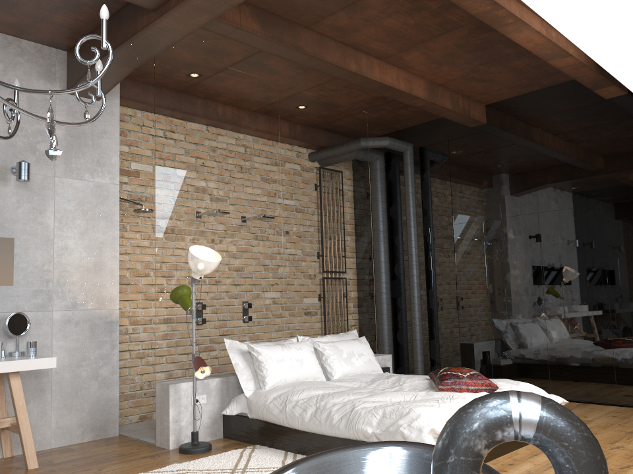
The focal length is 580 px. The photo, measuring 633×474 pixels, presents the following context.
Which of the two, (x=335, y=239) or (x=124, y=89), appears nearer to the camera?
(x=124, y=89)

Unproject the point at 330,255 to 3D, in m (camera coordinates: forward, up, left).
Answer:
(6.33, -0.20, -0.15)

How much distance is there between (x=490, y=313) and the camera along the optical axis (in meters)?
6.70

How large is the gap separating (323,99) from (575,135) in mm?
2710

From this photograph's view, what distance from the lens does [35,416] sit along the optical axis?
465 cm

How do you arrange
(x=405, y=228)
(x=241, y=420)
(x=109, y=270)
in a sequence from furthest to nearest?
(x=405, y=228) → (x=109, y=270) → (x=241, y=420)

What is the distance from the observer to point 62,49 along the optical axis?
5112 mm

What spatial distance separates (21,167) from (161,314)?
158cm

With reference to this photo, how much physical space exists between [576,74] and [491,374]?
336 cm

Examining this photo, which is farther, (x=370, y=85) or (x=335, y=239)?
(x=335, y=239)

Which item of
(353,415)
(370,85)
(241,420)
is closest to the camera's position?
(353,415)

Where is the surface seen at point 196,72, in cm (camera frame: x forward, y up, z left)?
(533, 149, 109)

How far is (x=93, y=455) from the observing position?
14.6 ft

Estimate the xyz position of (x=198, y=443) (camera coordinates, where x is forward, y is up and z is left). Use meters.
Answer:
(4.50, -1.59, 0.91)

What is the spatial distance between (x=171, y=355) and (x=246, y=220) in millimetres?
1453

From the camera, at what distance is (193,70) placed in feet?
17.4

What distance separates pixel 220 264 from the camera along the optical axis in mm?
5295

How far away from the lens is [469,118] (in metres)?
6.69

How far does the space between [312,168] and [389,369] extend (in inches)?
92.1

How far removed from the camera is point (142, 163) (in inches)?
238

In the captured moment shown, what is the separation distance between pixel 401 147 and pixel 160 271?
3.65 meters

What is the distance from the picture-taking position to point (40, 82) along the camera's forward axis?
496cm

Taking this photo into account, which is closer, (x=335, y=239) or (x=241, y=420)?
(x=241, y=420)
